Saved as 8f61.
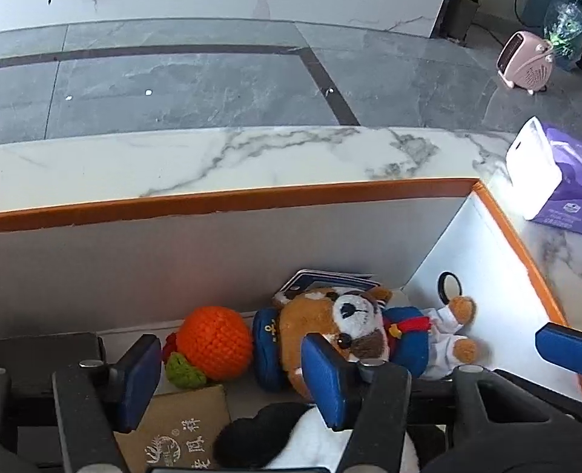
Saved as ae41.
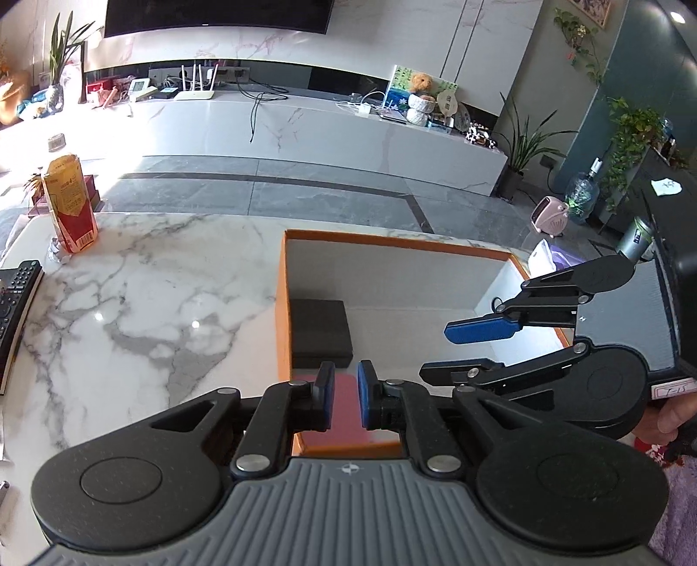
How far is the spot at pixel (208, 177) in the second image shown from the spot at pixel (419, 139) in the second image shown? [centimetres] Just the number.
110.3

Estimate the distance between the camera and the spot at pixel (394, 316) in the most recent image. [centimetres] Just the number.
42.6

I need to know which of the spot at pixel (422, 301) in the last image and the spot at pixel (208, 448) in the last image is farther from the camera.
spot at pixel (422, 301) in the last image

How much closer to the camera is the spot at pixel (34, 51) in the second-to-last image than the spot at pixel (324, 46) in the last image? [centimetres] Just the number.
21.5

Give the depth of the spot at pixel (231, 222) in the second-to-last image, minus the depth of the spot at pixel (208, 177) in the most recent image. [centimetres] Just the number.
-112.8

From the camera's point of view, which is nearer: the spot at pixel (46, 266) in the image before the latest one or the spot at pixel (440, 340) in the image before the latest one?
spot at pixel (46, 266) in the image before the latest one

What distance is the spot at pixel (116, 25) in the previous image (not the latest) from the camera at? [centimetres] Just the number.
130.1

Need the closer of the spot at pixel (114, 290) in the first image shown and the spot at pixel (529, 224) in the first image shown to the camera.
spot at pixel (114, 290) in the first image shown

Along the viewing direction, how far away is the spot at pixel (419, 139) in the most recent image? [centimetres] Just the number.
159.9

